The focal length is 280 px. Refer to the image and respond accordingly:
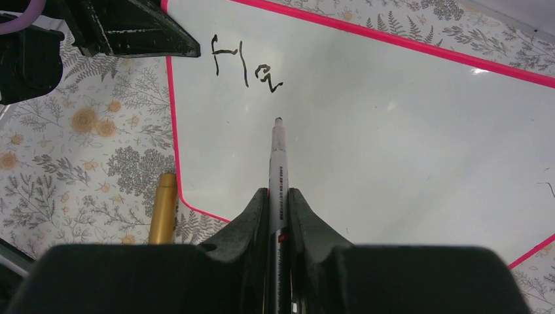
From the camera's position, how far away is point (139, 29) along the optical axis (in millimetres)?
246

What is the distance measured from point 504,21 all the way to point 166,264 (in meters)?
0.624

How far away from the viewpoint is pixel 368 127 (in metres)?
0.268

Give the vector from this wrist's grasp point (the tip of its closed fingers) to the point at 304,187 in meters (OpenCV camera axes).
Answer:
(0.030, 0.014, 0.188)

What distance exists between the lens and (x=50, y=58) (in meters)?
0.279

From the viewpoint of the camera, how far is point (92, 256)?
0.033 meters

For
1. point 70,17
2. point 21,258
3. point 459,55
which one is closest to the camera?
point 459,55

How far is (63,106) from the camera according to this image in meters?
0.474

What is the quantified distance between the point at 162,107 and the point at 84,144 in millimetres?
143

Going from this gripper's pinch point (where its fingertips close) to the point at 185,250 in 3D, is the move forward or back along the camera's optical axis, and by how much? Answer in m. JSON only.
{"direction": "back", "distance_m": 0.116}

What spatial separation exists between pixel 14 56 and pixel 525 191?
48.7cm

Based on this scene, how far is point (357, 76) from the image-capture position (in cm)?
23.9

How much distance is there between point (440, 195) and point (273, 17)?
24.1 centimetres

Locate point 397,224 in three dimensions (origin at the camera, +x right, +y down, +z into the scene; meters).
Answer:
(0.141, 0.077, 0.338)

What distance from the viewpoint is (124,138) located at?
18.17 inches

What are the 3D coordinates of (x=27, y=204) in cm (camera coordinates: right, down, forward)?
(-41.1, 7.2, 45.4)

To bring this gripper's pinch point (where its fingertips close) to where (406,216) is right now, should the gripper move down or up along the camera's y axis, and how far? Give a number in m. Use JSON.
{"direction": "down", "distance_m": 0.046}

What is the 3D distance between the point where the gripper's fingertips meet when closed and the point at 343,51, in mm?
140

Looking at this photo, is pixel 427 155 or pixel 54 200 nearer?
pixel 427 155

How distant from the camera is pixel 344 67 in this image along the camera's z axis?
0.235 meters

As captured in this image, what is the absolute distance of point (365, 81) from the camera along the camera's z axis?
0.239m

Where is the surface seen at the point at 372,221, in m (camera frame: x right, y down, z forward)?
(0.113, 0.075, 0.346)

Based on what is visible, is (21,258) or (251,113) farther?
(21,258)

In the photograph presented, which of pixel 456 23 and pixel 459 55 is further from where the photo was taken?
pixel 456 23

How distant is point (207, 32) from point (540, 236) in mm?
390

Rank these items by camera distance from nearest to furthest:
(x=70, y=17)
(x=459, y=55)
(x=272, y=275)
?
1. (x=272, y=275)
2. (x=459, y=55)
3. (x=70, y=17)

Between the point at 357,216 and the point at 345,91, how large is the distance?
16.7 cm
